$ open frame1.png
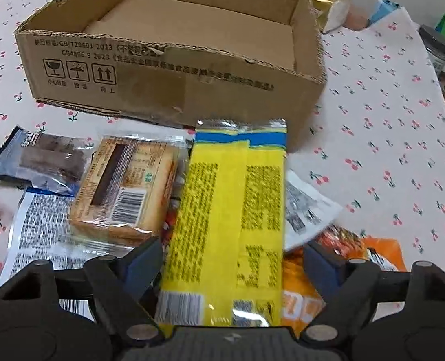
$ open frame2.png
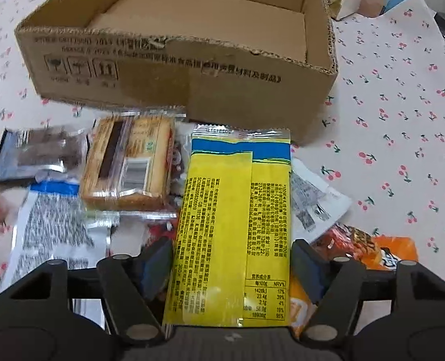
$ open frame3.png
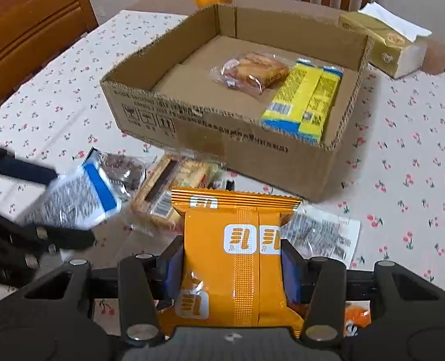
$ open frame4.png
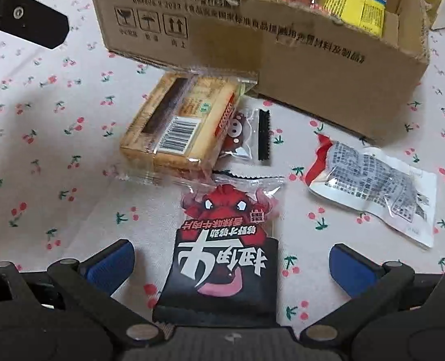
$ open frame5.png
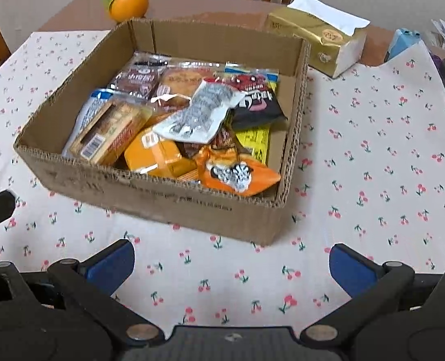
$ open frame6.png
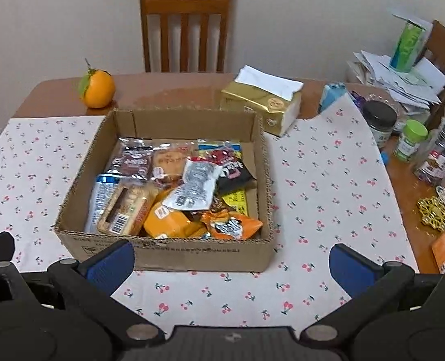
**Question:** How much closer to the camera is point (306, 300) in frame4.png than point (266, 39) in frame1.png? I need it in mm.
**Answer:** 203

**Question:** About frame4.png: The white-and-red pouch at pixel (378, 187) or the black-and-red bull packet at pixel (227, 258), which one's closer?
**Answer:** black-and-red bull packet

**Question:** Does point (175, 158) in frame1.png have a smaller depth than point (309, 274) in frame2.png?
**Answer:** no

